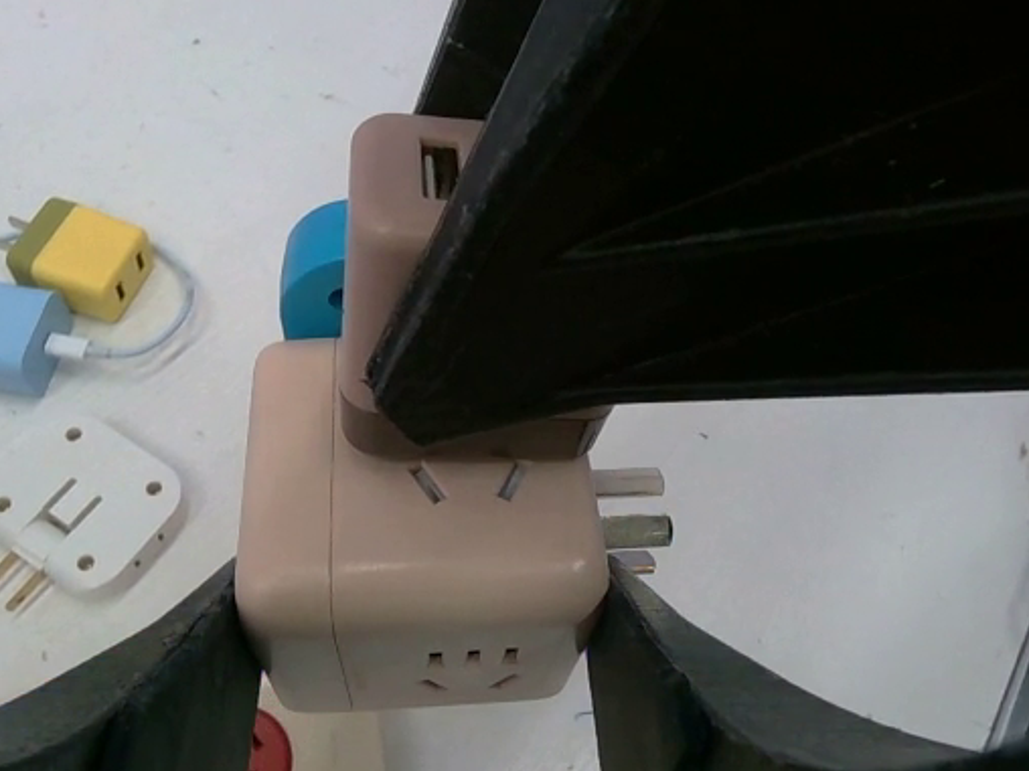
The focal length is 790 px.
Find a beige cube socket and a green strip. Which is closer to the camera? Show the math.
Beige cube socket: pixel (406, 585), depth ≈ 11.5 cm
Green strip: pixel (45, 223), depth ≈ 33.3 cm
Depths: 11.5 < 33.3
Answer: beige cube socket
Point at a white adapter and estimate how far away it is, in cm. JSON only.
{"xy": [75, 504], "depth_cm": 29.2}
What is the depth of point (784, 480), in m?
0.360
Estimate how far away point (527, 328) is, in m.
0.087
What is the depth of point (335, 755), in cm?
25.5
